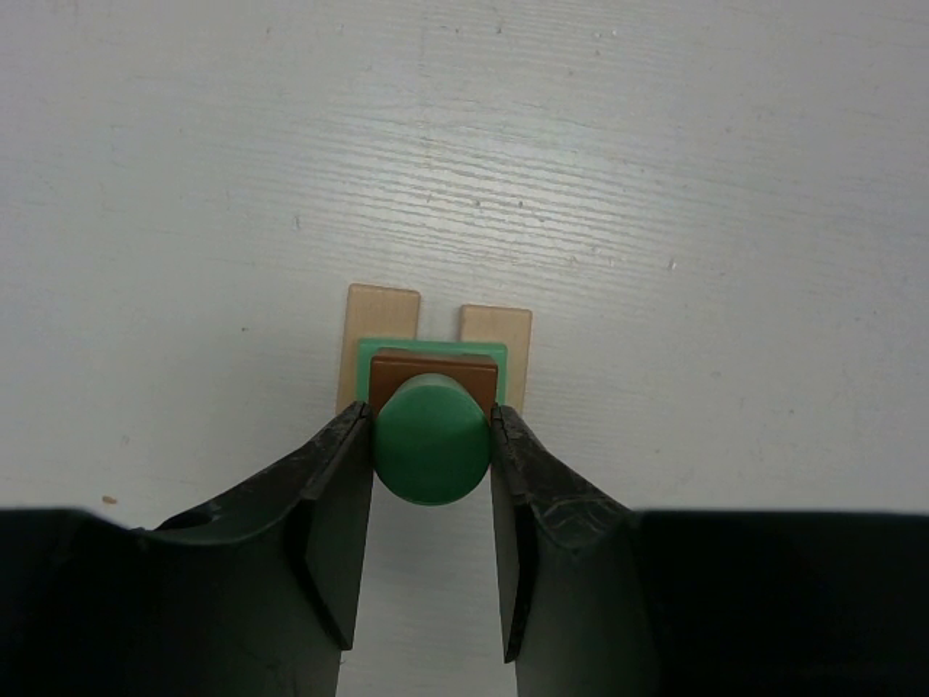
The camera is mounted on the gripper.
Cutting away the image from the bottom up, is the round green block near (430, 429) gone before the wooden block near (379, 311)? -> Yes.
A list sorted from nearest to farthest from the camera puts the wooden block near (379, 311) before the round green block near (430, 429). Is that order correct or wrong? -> Wrong.
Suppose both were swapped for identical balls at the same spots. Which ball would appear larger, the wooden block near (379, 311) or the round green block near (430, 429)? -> The round green block.
